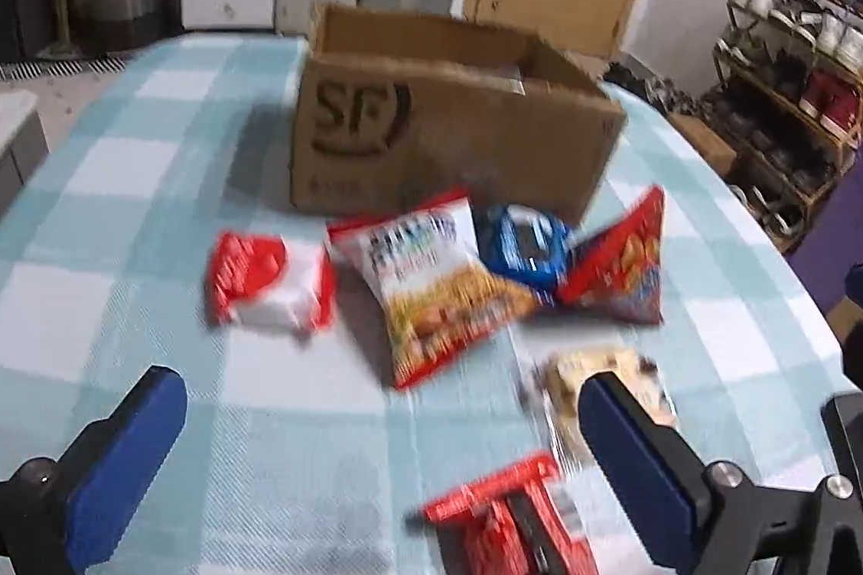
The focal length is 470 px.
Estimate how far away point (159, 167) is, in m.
0.369
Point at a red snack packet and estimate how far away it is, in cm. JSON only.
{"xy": [529, 565], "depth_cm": 15.5}
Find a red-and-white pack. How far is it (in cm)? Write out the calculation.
Pixel: (265, 282)
Edge pixels: (208, 275), (334, 288)
Apparent span = √((334 − 208)² + (288 − 275)²) = 127 px
Physical span ≈ 7.8 cm
Depth = focal length × physical span / apparent span = 470 × 7.8 / 127 = 28.9 cm
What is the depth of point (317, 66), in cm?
26.9
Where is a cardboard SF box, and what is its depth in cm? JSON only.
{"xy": [409, 106], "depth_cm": 28.7}
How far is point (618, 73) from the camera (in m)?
2.434
